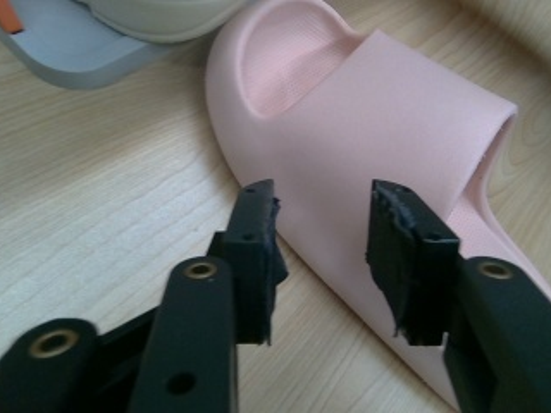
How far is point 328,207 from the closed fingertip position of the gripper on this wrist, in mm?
42

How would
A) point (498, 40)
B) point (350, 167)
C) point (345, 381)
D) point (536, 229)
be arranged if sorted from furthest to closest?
point (498, 40) > point (536, 229) > point (345, 381) > point (350, 167)

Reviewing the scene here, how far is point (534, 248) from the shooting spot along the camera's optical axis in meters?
0.243

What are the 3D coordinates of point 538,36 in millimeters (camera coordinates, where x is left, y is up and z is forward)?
(-258, 167, 356)

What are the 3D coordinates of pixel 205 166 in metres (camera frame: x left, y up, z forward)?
(0.034, 0.020, 0.182)

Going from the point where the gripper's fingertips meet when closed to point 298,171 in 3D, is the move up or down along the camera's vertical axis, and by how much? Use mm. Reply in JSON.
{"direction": "up", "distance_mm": 21}

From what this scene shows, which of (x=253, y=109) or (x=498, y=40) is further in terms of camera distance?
(x=498, y=40)

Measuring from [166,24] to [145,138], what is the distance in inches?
2.07

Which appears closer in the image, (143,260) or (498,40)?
(143,260)

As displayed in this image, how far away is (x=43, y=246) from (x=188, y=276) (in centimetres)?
10.3

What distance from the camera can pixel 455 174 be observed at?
0.428 ft

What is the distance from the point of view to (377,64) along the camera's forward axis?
160 mm

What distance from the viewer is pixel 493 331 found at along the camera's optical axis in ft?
0.194

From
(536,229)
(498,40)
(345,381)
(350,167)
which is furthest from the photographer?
(498,40)

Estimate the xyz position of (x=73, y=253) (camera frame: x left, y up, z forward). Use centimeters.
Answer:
(8.0, -1.9, 14.8)

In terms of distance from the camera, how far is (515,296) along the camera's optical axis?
0.065 metres

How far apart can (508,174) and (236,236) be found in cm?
25.4

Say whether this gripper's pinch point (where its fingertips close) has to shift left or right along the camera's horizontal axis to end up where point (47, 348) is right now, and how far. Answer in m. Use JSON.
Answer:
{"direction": "left", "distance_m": 0.050}

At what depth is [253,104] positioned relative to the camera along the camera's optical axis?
171mm

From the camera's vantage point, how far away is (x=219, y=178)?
182mm

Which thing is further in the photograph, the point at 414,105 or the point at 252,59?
the point at 252,59

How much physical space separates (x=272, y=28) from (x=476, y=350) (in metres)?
0.163

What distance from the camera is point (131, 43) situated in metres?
0.178

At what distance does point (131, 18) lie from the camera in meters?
0.168

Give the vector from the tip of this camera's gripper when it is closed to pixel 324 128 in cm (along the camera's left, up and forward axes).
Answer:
(-0.7, 3.8, 3.8)

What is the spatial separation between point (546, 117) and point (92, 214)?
1.150 feet

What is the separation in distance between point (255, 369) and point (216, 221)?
6.6 centimetres
